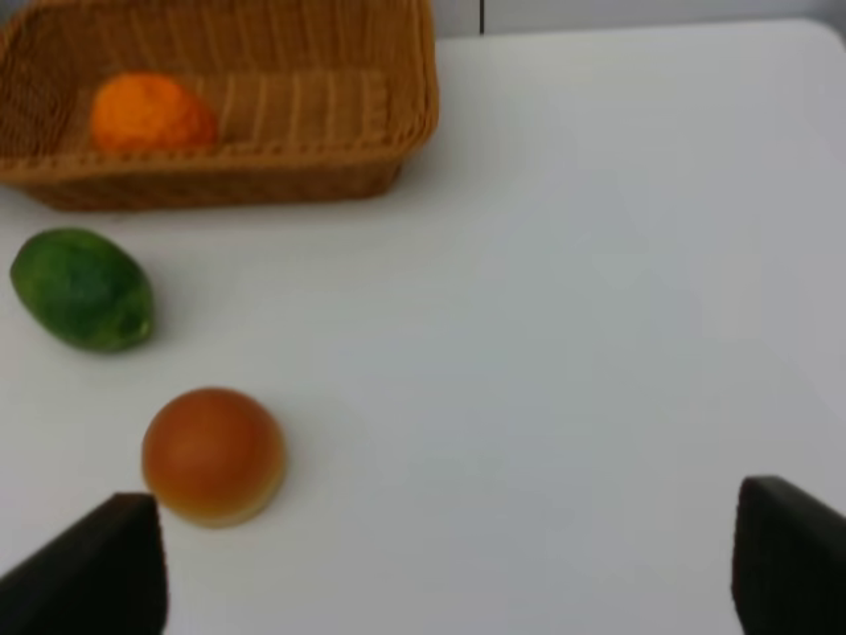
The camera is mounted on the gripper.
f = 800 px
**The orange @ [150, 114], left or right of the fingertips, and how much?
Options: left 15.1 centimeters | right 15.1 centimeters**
left 15.1 centimeters

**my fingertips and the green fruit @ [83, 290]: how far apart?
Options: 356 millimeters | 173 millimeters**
356 millimeters

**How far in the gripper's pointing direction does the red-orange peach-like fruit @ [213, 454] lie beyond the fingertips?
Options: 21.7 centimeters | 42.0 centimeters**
21.7 centimeters

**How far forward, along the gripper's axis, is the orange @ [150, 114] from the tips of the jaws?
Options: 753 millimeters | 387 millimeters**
387 millimeters

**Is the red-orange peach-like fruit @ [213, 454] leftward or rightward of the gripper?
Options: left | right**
left

